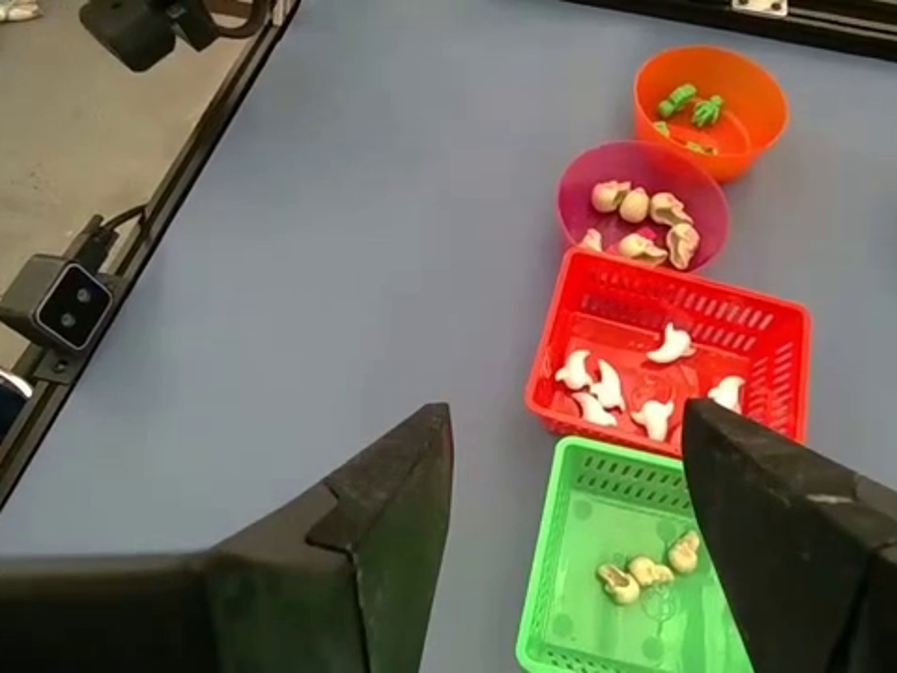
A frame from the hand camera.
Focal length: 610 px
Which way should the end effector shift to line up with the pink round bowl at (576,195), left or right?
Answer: Right.
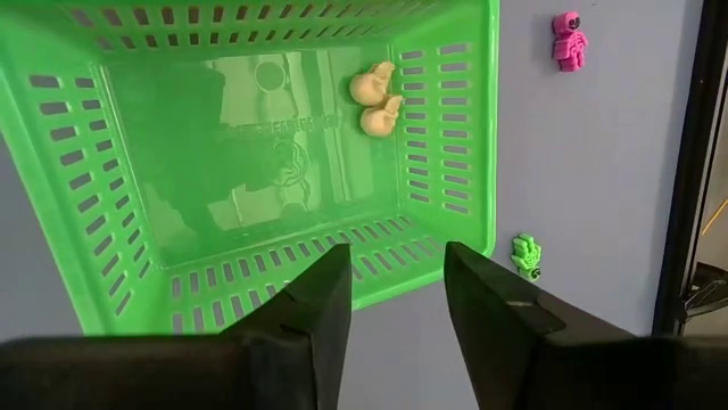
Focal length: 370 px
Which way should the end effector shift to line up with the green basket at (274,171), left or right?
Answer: Left.
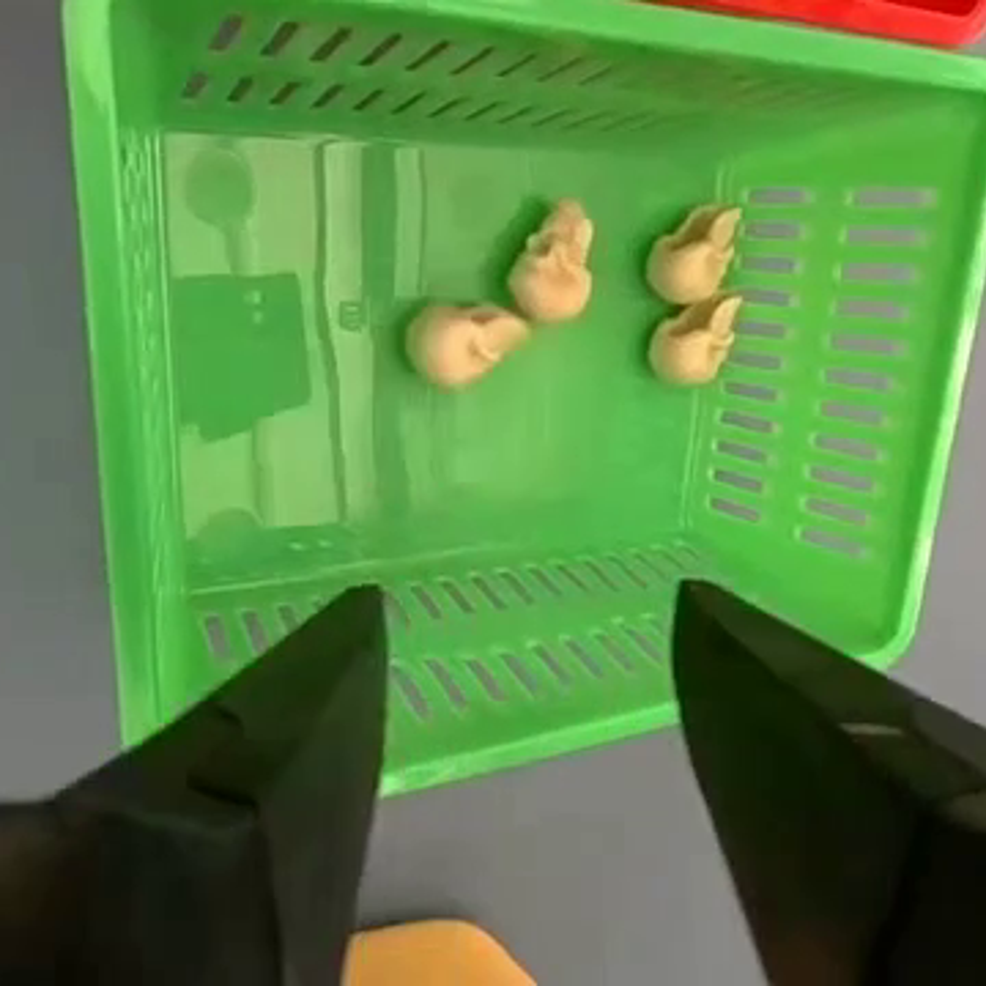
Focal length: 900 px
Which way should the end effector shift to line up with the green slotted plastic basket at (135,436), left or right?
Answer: Left.
